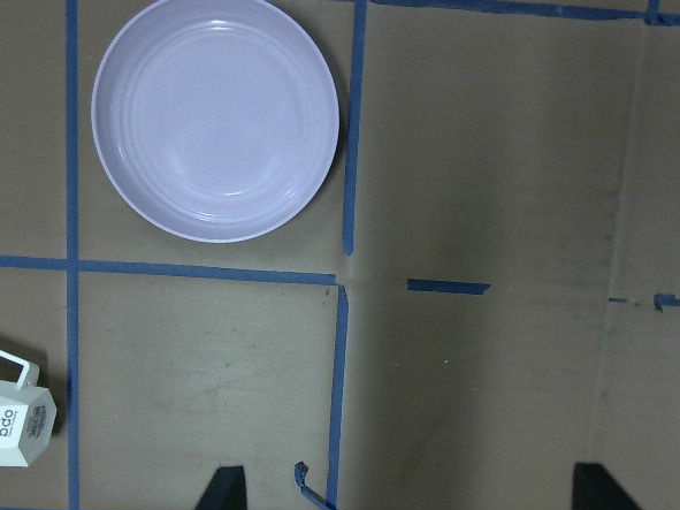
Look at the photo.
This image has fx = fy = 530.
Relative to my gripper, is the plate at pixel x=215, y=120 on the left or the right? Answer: left
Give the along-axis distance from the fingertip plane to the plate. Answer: 30.8 centimetres
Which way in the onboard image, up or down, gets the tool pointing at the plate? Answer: up
